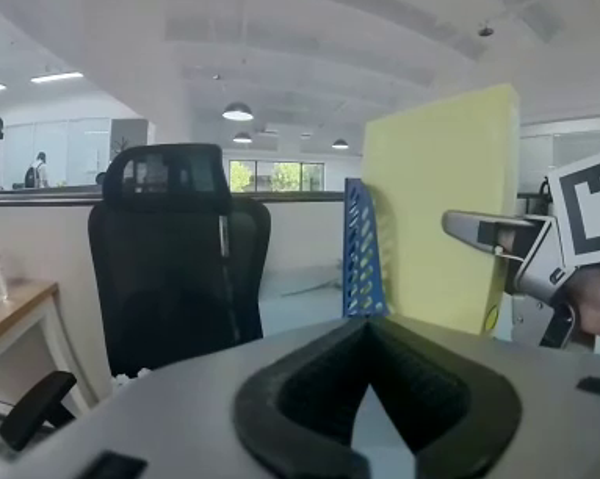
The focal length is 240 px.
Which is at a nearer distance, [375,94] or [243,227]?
[243,227]

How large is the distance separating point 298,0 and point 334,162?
4.313 m

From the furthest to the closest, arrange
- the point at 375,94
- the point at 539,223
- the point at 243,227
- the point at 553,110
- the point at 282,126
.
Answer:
the point at 282,126 > the point at 375,94 > the point at 553,110 > the point at 243,227 > the point at 539,223

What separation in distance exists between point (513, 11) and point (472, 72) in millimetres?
1623

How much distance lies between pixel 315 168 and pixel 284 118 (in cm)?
158.8

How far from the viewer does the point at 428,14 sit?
2.068 m

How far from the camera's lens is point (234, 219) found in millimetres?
657

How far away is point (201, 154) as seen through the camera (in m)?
0.586

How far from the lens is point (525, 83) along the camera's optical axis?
1.981 meters

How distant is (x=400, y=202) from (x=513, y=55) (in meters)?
4.533

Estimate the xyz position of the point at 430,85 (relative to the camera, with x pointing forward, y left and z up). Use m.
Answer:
(3.772, -2.641, 3.250)

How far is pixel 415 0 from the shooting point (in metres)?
1.883

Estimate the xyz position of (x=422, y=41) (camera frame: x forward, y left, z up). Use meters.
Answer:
(2.664, -1.867, 3.257)

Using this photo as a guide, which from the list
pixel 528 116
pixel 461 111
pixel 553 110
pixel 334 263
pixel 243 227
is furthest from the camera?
pixel 528 116

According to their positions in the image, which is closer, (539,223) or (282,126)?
(539,223)

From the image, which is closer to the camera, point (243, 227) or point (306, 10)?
point (243, 227)

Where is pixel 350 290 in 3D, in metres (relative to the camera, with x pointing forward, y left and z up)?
(0.421, -0.087, -0.093)

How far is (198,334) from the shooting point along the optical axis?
2.217ft

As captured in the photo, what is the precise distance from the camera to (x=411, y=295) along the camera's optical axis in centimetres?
25.9

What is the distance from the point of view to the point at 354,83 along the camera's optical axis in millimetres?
4201

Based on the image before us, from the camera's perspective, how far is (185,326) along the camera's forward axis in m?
0.659

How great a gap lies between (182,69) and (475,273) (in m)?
5.771

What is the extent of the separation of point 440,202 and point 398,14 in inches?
155.46
